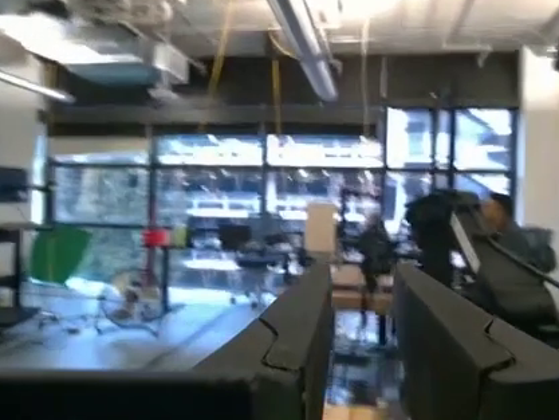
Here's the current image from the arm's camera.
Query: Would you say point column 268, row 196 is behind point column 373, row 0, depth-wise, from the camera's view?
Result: yep
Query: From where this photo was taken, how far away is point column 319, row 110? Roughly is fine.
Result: about 4.5 m
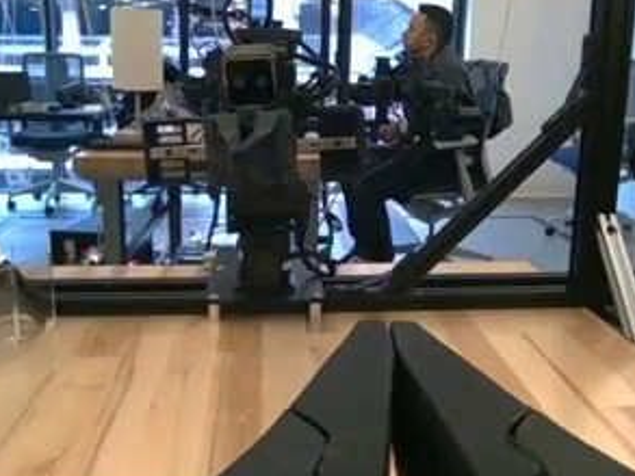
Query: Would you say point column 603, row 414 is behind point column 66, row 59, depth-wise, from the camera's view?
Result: nope
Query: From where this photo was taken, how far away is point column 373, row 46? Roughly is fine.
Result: about 4.4 m
